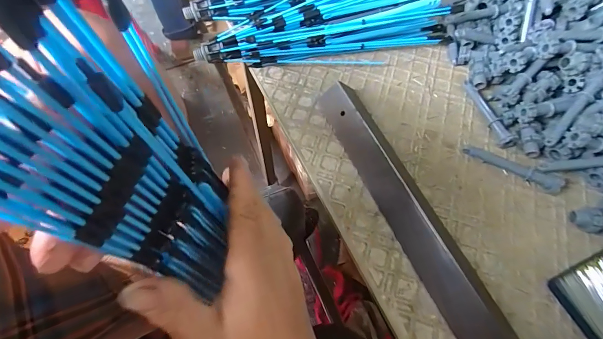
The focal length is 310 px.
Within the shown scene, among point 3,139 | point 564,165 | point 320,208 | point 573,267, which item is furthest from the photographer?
point 320,208

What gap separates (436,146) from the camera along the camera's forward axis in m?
0.352

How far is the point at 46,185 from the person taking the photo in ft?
0.341

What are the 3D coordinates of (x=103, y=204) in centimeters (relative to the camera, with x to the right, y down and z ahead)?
(-7.7, 1.4, 12.3)

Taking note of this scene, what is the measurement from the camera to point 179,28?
1.155 metres

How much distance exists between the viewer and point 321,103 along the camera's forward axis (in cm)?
37.2

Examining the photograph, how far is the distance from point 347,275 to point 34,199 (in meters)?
0.964

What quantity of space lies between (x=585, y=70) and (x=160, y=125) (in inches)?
16.81

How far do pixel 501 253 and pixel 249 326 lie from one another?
25.4cm

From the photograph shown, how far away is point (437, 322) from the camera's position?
27.3 centimetres

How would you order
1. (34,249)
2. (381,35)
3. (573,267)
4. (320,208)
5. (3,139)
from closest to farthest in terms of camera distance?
1. (3,139)
2. (34,249)
3. (573,267)
4. (381,35)
5. (320,208)

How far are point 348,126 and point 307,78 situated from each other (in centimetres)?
9.4

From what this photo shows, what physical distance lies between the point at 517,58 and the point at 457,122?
88mm

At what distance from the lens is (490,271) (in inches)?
11.46

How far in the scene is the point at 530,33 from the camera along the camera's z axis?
1.204 feet

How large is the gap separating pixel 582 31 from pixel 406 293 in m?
0.340

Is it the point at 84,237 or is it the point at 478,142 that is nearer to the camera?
the point at 84,237

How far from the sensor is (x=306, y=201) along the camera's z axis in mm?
1117

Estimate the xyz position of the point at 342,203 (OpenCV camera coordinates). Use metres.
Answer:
(0.042, 0.035, 0.320)

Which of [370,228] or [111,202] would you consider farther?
[370,228]

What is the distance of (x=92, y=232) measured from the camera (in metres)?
0.123

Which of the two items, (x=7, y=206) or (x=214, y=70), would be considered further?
(x=214, y=70)

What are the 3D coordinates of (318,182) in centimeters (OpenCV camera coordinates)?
(1.8, 1.3, 33.1)
